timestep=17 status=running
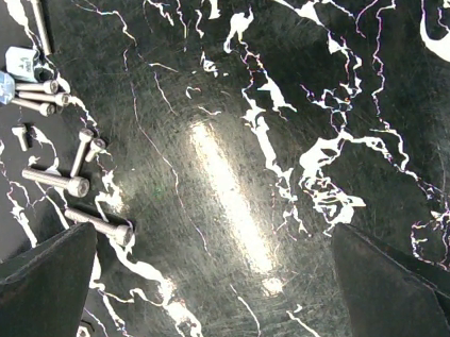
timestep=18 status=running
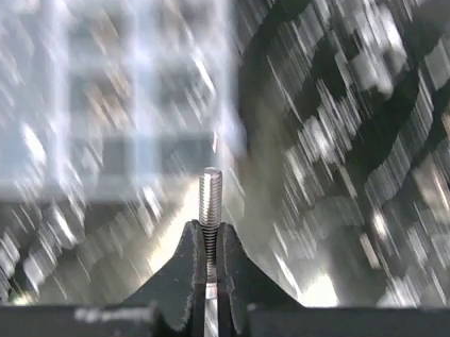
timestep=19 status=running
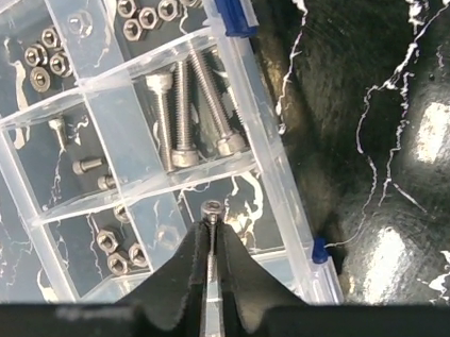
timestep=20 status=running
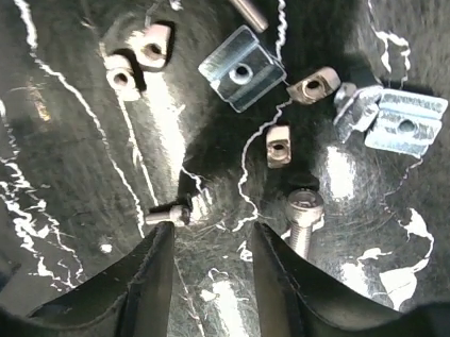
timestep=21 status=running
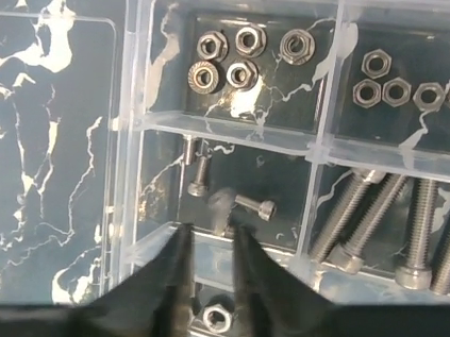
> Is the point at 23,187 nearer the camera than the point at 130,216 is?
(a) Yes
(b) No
b
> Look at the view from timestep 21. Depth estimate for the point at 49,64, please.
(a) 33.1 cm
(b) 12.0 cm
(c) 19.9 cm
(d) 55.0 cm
c
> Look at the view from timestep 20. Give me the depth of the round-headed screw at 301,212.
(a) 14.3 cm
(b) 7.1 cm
a
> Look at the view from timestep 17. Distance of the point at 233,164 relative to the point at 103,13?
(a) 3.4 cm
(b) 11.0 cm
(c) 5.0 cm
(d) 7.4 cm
b
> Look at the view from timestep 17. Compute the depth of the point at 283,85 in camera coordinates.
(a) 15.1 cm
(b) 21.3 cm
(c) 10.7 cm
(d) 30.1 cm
b
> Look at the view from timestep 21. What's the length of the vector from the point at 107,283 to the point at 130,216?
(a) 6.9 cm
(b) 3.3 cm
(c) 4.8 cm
a
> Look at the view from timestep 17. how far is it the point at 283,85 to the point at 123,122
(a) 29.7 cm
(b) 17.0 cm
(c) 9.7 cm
c
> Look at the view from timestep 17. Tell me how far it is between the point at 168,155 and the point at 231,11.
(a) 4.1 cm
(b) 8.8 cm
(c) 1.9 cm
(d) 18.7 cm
b
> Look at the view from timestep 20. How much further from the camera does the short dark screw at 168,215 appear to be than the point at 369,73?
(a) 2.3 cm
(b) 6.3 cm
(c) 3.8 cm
c
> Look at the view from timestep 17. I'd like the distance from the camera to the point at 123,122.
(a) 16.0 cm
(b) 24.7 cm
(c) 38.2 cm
b
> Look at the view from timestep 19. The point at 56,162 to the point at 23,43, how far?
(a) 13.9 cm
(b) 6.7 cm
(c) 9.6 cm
b
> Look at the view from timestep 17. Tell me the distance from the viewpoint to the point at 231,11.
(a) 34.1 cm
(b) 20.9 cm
b
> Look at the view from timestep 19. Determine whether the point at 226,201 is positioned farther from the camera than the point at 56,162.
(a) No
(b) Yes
a
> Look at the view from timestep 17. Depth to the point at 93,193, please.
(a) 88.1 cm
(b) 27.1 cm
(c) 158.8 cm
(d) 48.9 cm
b
